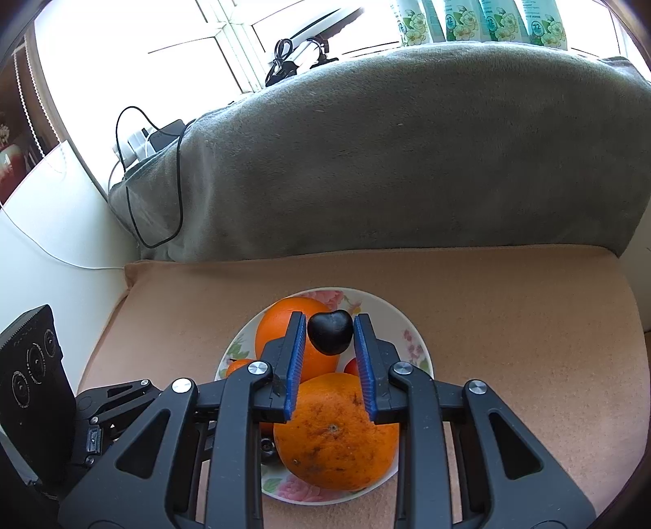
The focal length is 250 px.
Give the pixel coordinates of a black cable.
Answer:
(180, 196)

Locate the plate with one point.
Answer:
[392,325]

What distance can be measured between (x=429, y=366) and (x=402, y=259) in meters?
0.12

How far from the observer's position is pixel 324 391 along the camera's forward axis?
0.12 metres

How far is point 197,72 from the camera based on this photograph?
0.62 metres

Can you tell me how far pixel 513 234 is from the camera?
18.3 centimetres

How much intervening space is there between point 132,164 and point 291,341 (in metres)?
0.40

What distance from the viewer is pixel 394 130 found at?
15.2 centimetres

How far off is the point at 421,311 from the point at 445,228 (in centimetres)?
7.6

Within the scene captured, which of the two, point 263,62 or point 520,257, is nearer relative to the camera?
point 520,257

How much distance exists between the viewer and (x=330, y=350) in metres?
0.12

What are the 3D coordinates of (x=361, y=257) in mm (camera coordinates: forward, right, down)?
(256, 35, 1)

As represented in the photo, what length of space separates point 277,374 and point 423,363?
11.1cm

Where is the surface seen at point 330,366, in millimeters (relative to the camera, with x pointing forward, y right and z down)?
(164, 3, 77)

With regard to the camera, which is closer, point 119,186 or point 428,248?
point 428,248

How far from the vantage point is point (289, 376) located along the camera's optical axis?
0.253 ft

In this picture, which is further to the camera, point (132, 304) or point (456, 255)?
point (132, 304)

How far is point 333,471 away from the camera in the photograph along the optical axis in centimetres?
8.9

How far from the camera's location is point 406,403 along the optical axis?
2.57 inches
